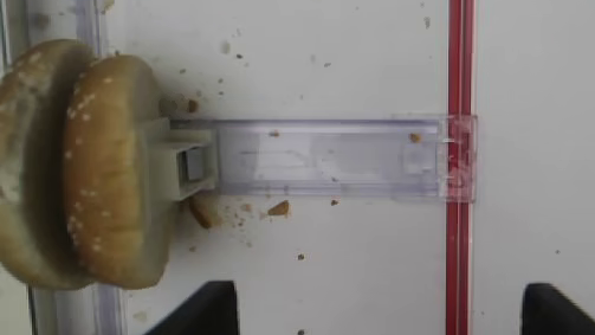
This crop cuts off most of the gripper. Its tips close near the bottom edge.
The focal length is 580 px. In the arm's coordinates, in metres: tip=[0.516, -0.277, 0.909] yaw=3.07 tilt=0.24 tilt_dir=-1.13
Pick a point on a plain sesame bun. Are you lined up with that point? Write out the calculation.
Plain sesame bun: at (38, 253)
Going straight down, the gripper lands at: (416, 187)
Error right in the picture ≈ -0.114 m
Error up in the picture ≈ -0.005 m
Picture right, in the arm's axes = (cos(yaw), sin(yaw)) = (cos(3.07), sin(3.07)) = (-0.997, 0.072)
Picture up, in the arm's axes = (-sin(yaw), cos(yaw)) = (-0.072, -0.997)
Move = error right × picture right + error up × picture up = -0.114 × (-0.997, 0.072) + (-0.005) × (-0.072, -0.997) = (0.114, -0.003) m
Target = tip + move = (0.516, -0.277) + (0.114, -0.003) = (0.630, -0.280) m
Distance to move = √(0.114² + (-0.003)²) = 0.114 m
Lined up (within 0.02 m)? 0.114 ≥ 0.02, so no
